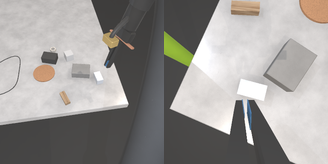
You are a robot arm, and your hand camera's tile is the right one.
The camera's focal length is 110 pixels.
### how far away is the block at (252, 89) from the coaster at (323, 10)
21.6 cm

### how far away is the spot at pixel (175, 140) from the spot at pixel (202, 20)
113.9 cm

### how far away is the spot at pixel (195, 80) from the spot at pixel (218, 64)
5.5 cm

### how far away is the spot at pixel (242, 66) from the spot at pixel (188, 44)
102.0 cm

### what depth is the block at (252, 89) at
18.8 cm

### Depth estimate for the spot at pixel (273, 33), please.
22.7 cm

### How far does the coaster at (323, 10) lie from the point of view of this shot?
23.4 cm

